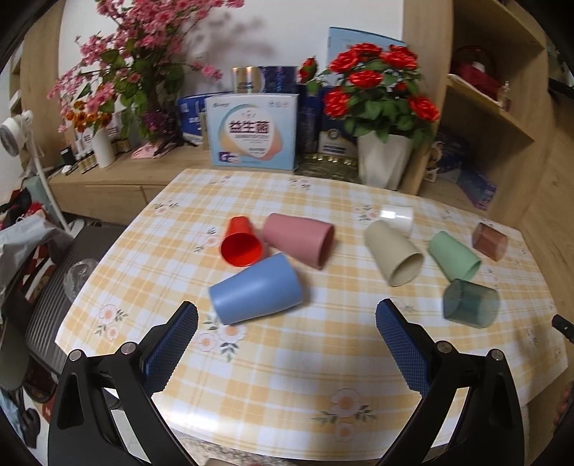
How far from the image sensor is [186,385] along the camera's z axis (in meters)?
0.200

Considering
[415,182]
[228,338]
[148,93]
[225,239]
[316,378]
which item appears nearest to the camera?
[316,378]

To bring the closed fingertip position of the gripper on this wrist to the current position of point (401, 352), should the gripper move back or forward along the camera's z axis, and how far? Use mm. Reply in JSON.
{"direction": "back", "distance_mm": 52}

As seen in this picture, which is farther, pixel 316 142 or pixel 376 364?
pixel 316 142

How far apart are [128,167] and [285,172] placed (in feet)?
2.236

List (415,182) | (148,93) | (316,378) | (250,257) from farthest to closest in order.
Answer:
(148,93), (415,182), (250,257), (316,378)

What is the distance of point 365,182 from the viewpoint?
0.602 metres

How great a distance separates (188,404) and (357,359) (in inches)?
8.36

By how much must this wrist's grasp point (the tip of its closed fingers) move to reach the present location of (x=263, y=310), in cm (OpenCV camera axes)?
(-2.6, 5.1, 12.3)

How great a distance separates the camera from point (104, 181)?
2.185 feet

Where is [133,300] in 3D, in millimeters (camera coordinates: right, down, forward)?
(-237, 97, 276)

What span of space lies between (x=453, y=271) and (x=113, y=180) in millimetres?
1077

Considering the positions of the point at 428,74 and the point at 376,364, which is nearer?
the point at 376,364

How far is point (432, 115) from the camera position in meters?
0.339

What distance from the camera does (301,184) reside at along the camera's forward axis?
0.542 metres

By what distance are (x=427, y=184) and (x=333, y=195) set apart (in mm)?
445

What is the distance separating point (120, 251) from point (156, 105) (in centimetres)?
73.9

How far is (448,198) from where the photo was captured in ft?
2.012

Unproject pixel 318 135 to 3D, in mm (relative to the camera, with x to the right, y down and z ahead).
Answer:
(119, -368, 726)

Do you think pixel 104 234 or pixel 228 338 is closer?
pixel 228 338

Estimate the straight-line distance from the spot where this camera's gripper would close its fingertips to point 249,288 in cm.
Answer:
12.5

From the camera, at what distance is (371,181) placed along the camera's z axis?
0.580m

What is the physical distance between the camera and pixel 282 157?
0.630 meters

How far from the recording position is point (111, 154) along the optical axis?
0.773 m

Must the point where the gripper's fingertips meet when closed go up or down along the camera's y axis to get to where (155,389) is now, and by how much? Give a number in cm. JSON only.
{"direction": "down", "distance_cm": 2.4}

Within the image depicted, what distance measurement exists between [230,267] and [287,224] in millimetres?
111

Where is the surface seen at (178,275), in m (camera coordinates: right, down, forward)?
(-0.170, 0.059, 0.320)
